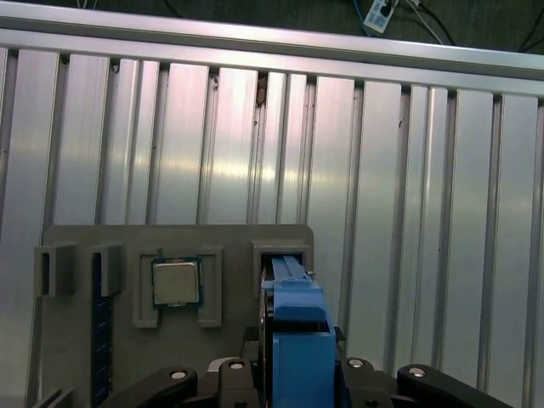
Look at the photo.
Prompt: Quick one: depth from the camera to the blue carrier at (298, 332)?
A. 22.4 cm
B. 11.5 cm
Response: B

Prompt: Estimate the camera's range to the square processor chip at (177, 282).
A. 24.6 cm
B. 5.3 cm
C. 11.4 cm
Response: A

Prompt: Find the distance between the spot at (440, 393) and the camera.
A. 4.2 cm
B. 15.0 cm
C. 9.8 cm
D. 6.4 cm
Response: C

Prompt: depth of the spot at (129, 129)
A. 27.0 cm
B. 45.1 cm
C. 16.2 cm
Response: A

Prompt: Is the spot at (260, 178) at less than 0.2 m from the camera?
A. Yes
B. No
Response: B

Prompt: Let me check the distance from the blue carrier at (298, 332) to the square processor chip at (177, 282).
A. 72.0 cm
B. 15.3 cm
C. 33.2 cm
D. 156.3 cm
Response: B

